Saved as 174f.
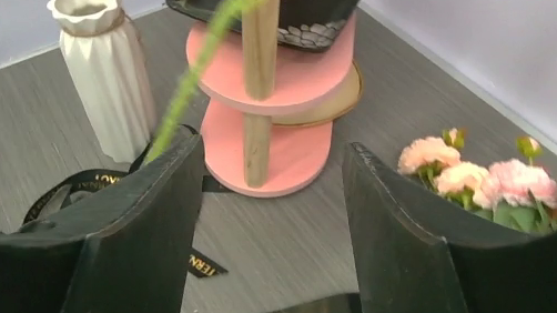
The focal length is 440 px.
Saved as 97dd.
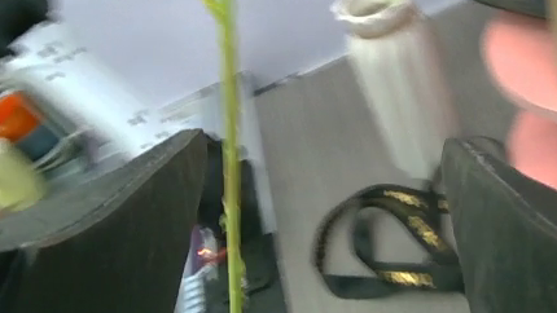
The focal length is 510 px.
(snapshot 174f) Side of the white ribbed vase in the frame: left.
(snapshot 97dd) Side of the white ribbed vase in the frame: right.
